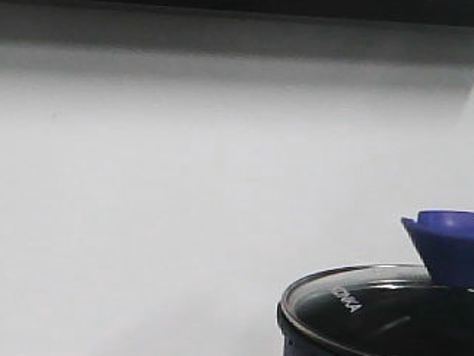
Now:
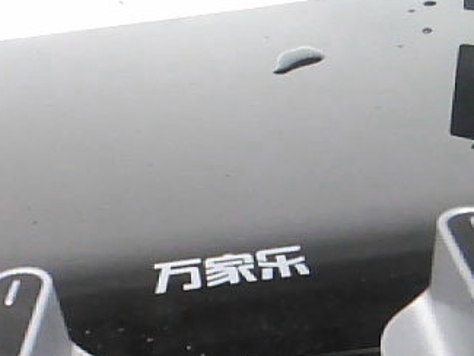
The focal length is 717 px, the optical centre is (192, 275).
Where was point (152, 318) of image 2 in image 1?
out of view
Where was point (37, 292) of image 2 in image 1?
out of view
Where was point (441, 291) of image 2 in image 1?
out of view
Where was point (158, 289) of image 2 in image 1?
out of view
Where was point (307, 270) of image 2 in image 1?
out of view
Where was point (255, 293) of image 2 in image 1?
out of view
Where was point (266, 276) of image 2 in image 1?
out of view
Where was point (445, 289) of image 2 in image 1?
out of view
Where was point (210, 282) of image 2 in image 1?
out of view
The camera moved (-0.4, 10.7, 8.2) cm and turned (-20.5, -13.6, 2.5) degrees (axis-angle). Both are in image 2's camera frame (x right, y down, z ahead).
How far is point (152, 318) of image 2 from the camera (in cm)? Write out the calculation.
Same point in image 1: out of view, so can't triangulate
Depth by eye ≈ 21.3 cm
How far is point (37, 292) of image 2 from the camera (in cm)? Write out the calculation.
Same point in image 1: out of view, so can't triangulate
Depth by eye ≈ 15.3 cm
